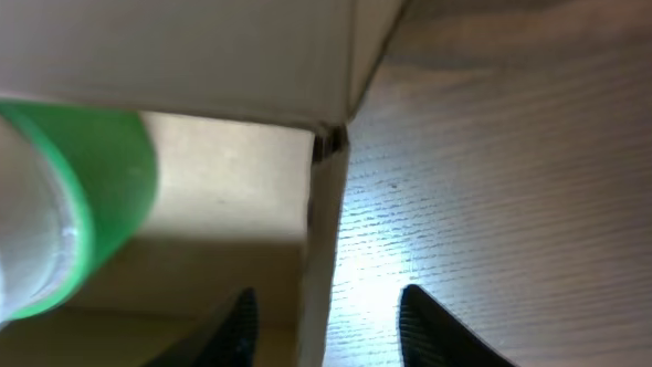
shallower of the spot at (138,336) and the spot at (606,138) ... The spot at (606,138)
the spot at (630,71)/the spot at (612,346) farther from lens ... The spot at (612,346)
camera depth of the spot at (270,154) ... 158 mm
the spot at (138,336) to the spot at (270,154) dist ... 120 mm
